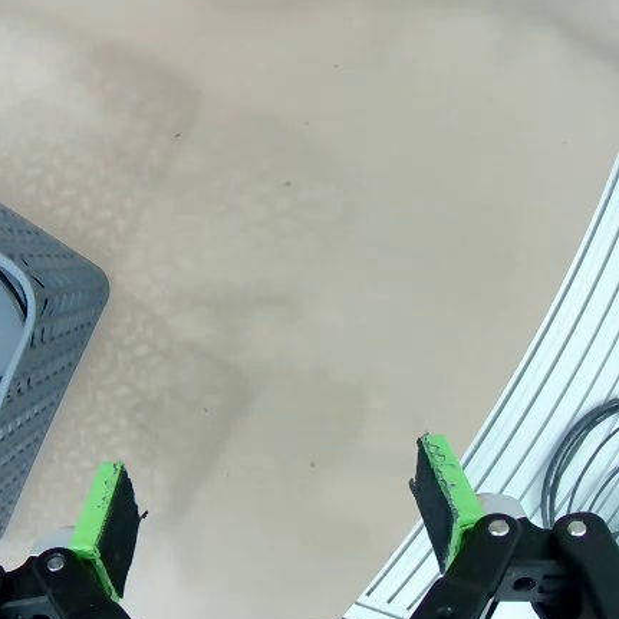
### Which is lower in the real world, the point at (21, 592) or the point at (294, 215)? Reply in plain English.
It's the point at (294, 215).

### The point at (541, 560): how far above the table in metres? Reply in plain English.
It's 0.267 meters up.

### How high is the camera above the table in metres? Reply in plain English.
The camera is at 0.346 meters.

